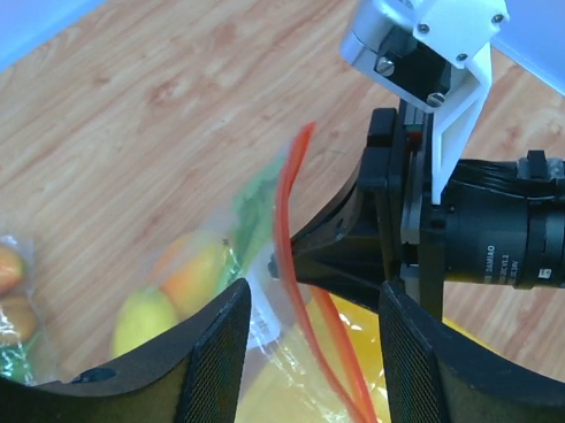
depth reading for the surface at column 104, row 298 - 452 millimeters
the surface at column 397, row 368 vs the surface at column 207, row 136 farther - The surface at column 207, row 136
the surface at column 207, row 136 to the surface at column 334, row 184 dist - 155 millimeters
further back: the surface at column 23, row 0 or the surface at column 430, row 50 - The surface at column 23, row 0
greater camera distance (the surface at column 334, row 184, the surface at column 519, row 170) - The surface at column 334, row 184
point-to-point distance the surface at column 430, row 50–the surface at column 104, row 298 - 409 millimeters
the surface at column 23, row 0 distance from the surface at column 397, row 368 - 603 millimeters
